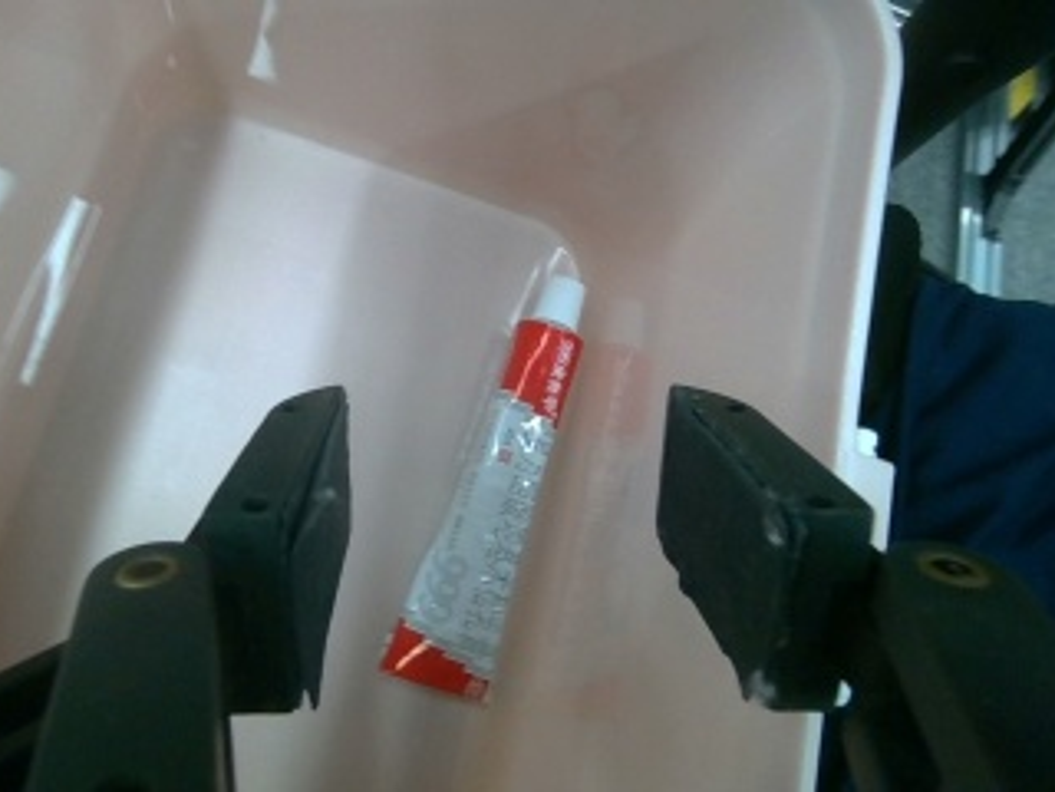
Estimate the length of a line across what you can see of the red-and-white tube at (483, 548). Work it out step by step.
Actual span ≈ 12.1 cm
Opposite edges: (429, 686), (580, 309)
Apparent span = √((580 − 429)² + (686 − 309)²) = 406 px
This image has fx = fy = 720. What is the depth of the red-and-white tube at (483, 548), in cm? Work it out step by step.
Depth = focal length × actual span / apparent span = 720 × 12.1 / 406 = 21.5 cm
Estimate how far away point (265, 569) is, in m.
0.071
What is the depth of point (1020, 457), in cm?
29.2
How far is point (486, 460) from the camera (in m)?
0.212
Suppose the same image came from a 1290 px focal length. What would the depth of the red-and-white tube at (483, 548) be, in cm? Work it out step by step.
Depth = focal length × actual span / apparent span = 1290 × 12.1 / 406 = 38.4 cm
